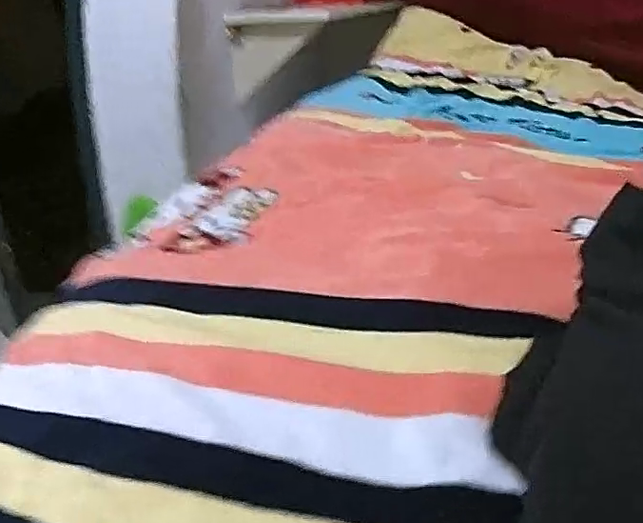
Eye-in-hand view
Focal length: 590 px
How far back from the lens is the surface at (536, 220) (cm)?
Answer: approx. 56.0 cm
Assess if the surface at (56, 345) is at a larger distance from the camera than the surface at (452, 513). (yes/no)
Answer: yes
Distance from camera to the striped bedspread near (215, 432): does it exceed 24 cm? (yes/no)
Answer: yes
